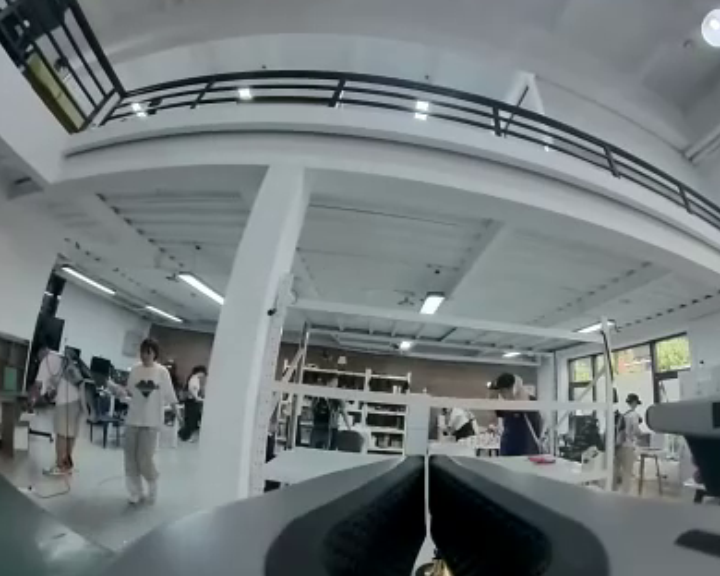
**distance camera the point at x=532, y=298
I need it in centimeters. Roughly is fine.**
I'd estimate 338 centimeters.

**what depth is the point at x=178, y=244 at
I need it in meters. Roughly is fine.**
Around 3.34 meters.

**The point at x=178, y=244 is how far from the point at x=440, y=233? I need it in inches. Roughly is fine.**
About 123 inches.

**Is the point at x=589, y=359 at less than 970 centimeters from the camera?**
Yes

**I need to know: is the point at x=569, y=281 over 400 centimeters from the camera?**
No

